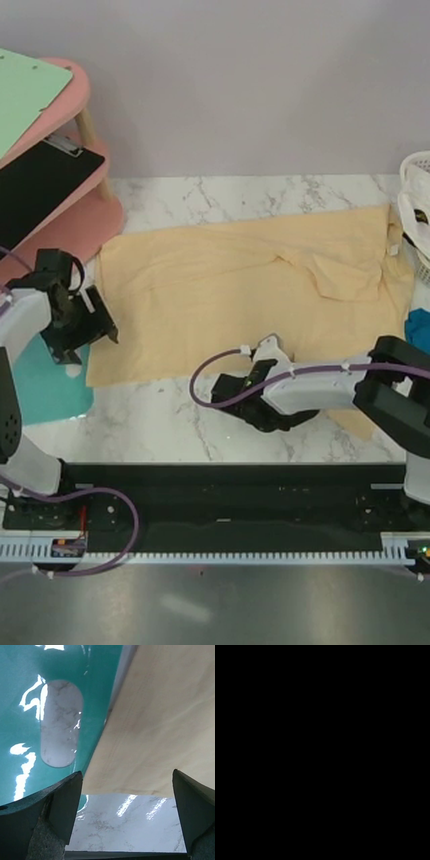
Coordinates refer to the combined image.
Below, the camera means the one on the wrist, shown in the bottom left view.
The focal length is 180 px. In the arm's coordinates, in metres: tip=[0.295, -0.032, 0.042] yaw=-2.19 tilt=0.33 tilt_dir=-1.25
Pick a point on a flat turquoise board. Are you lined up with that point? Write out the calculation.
Flat turquoise board: pixel (9, 725)
Where the gripper would land: (120, 753)
Error right in the image ~ -0.087 m
Error up in the image ~ 0.041 m
Image right, in the arm's axes = (cos(yaw), sin(yaw)) = (cos(-2.19), sin(-2.19)) = (-0.580, -0.814)
Image up, in the arm's axes = (-sin(yaw), cos(yaw)) = (0.814, -0.580)
Move = error right * image right + error up * image up = -0.087 * (-0.580, -0.814) + 0.041 * (0.814, -0.580) = (0.084, 0.047) m
Goal = tip + move = (0.295, -0.032) + (0.084, 0.047) = (0.379, 0.015) m
Distance to move = sqrt(0.084**2 + 0.047**2) = 0.096 m
Lined up (within 0.02 m)? 0.096 >= 0.02, so no
